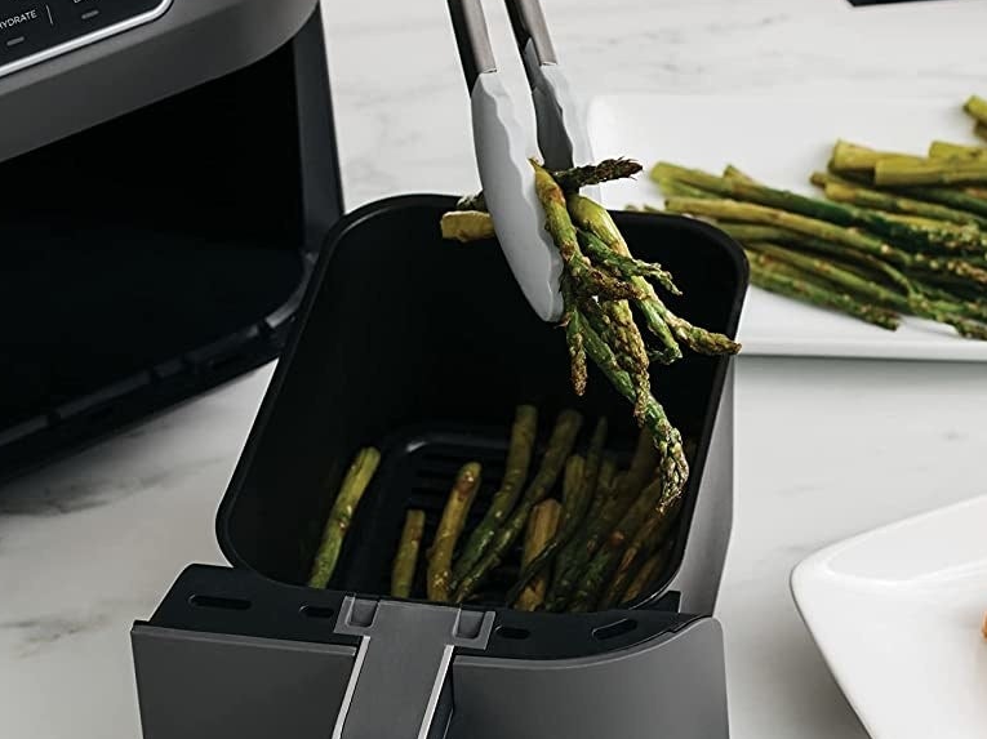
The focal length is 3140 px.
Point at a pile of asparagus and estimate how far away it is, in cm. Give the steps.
Position in the image: (529, 528)
Edge pixels: (318, 548), (675, 513)
Apparent size = sqrt((675 - 318)^2 + (548 - 513)^2) = 359 px
True size ≈ 12.6 cm
Distance from the camera = focal length * true size / apparent size = 3140 * 12.6 / 359 = 110.2 cm
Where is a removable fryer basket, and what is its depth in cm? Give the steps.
Position in the image: (457, 392)
Edge pixels: (252, 431), (737, 323)
Apparent size = sqrt((737 - 252)^2 + (431 - 323)^2) = 497 px
True size ≈ 18.1 cm
Distance from the camera = focal length * true size / apparent size = 3140 * 18.1 / 497 = 114.4 cm
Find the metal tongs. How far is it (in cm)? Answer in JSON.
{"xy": [493, 93], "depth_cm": 101.8}
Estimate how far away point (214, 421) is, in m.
1.212
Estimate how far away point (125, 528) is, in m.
1.162
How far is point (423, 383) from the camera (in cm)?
118.3
